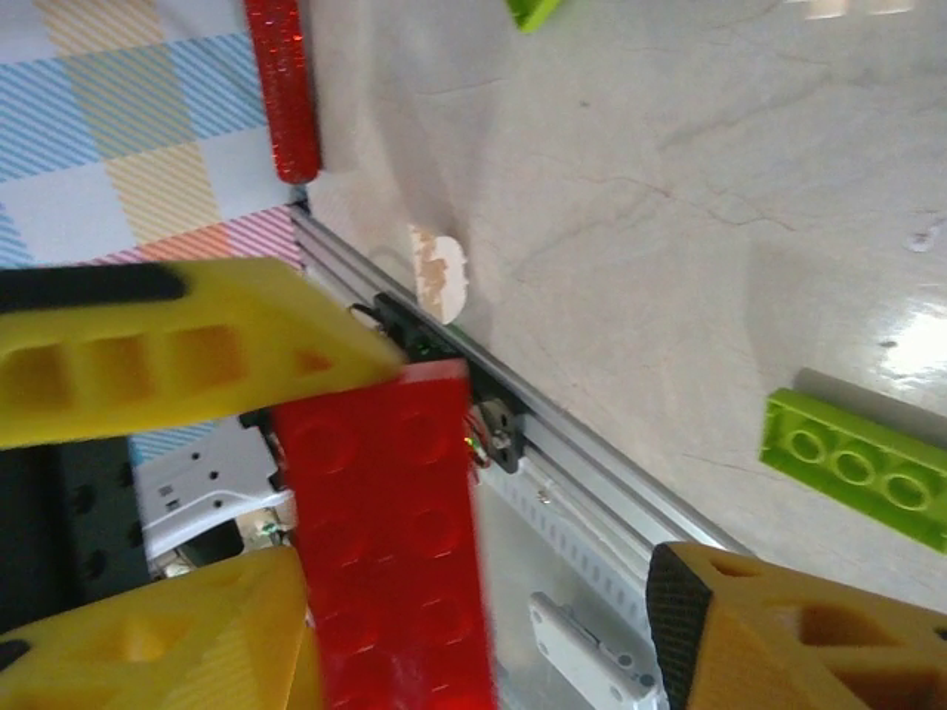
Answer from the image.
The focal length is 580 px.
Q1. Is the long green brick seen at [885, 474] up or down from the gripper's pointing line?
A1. In the tool frame, the vertical direction toward the long green brick seen at [885, 474] is down.

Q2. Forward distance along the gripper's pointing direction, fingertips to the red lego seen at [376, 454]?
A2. The red lego seen at [376, 454]: 1.0 centimeters.

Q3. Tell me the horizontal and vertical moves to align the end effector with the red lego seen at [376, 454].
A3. 1.6 centimeters to the left and 1.6 centimeters up should do it.

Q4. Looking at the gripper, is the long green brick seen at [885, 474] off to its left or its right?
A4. Right!

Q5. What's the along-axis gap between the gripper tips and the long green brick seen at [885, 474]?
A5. Around 8.6 centimeters to go.

